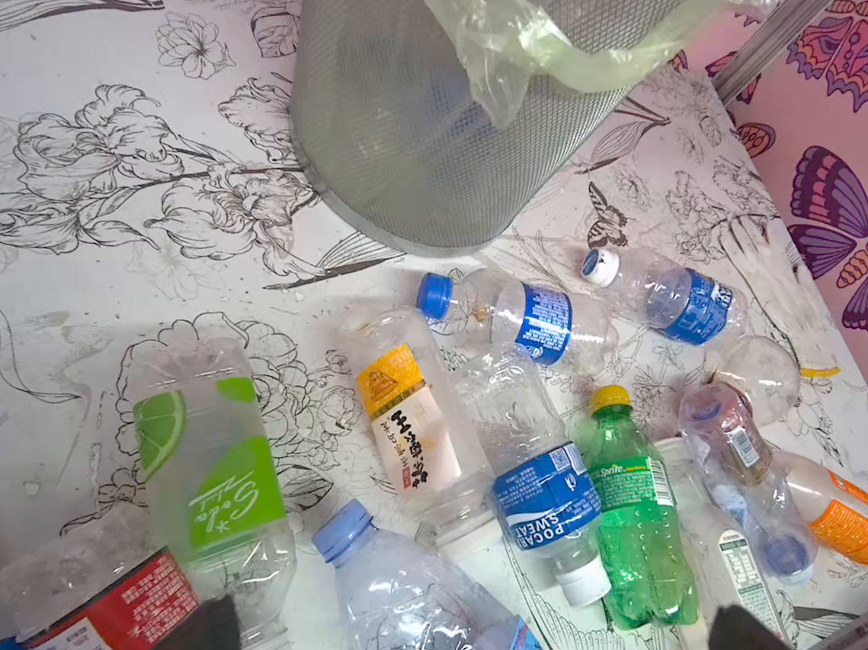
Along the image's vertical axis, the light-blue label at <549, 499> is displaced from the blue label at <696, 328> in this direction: down.
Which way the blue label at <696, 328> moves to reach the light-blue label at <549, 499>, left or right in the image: left.
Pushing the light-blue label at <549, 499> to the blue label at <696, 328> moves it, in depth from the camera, farther
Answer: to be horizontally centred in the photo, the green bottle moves left.
